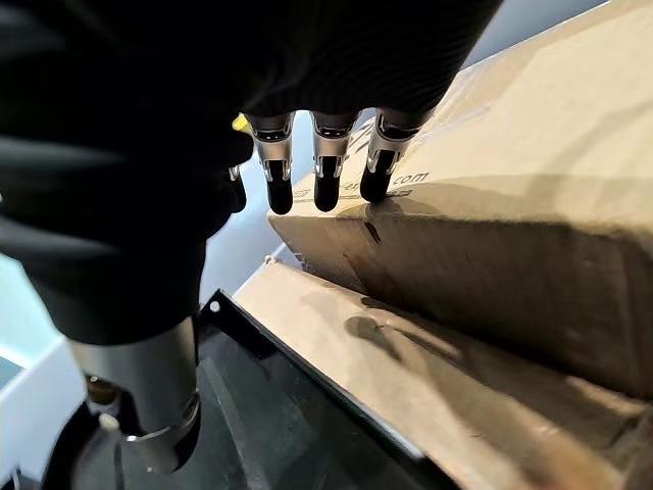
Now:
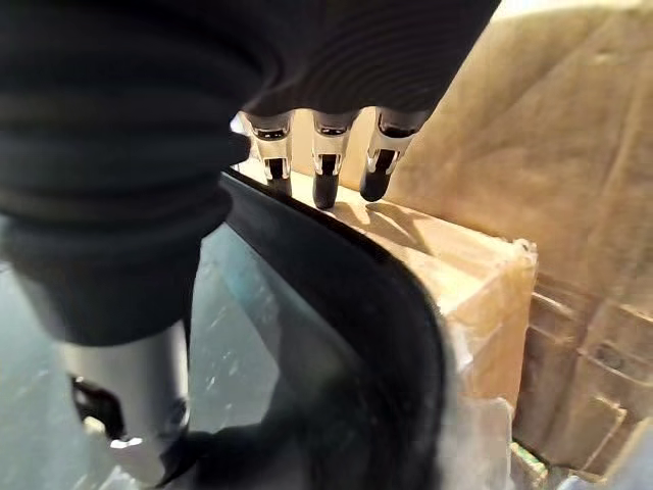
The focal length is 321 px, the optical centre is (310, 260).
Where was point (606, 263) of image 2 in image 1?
out of view
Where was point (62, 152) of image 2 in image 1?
on the gripper
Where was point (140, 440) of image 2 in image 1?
on the gripper
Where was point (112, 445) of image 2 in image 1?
on the gripper
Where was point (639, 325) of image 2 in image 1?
out of view
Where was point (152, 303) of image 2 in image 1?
on the gripper
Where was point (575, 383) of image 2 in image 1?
out of view
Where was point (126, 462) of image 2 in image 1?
on the gripper
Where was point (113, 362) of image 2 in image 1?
on the gripper
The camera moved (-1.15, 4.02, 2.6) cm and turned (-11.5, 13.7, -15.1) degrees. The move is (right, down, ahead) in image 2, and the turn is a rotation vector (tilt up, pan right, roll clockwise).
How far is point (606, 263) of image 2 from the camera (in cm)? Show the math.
Match in image 1: out of view, so can't triangulate
Depth by eye ≈ 16.9 cm
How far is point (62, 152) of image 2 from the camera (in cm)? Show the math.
Match in image 1: it moves with the camera, so can't triangulate
Depth by eye ≈ 4.2 cm
